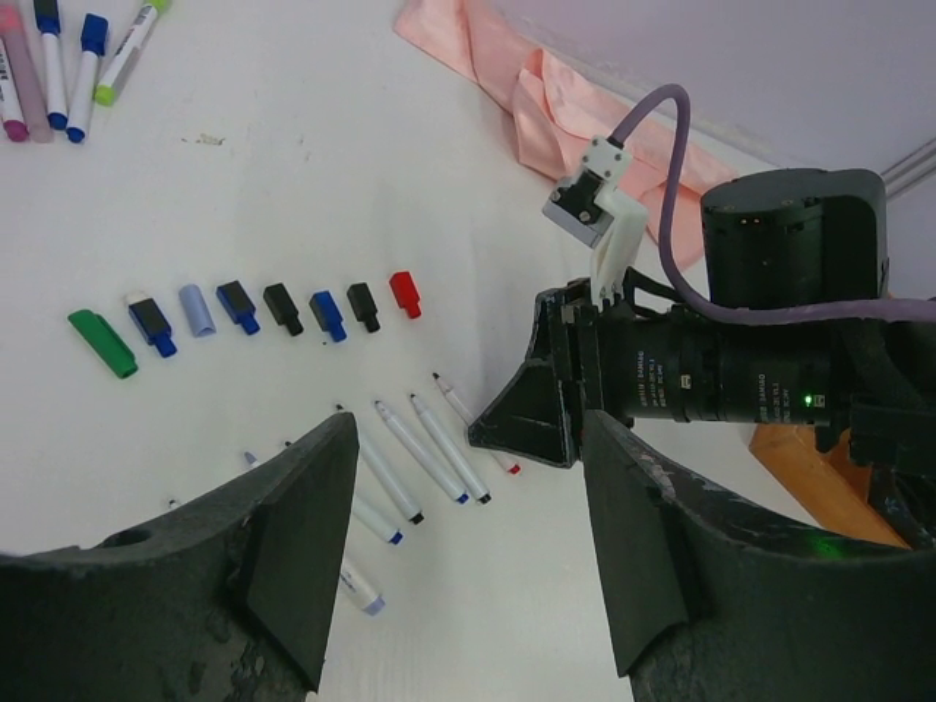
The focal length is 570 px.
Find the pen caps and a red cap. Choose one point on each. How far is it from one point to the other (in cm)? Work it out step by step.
Pen caps: at (281, 307), depth ≈ 35.1 cm
Red cap: at (405, 293), depth ≈ 40.2 cm
Offset across the image ≈ 7.2 cm
Depth offset = 40.2 - 35.1 = 5.1 cm
Straight-line distance = √(offset across the image² + depth offset²) = √(7.2² + 5.1²) = 8.8 cm
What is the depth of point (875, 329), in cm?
22.7
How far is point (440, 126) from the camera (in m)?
0.514
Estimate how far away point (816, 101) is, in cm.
72.9
